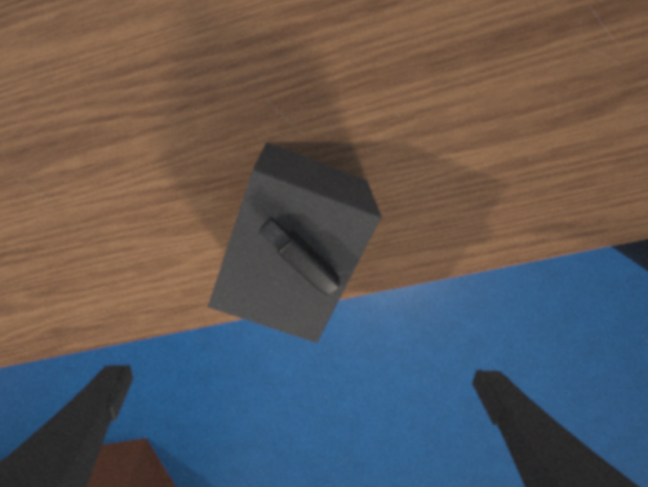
the plug at (301,257) camera distance (millimetres)	182
line length point (637,225) to point (548,60) (millimetres)	115
farther-by point (122,352) vs the box at (309,211) (millimetres)	867
depth of point (108,90) (millimetres)	217
real distance the plug at (301,257) to the box at (309,211) (millimetres)	21
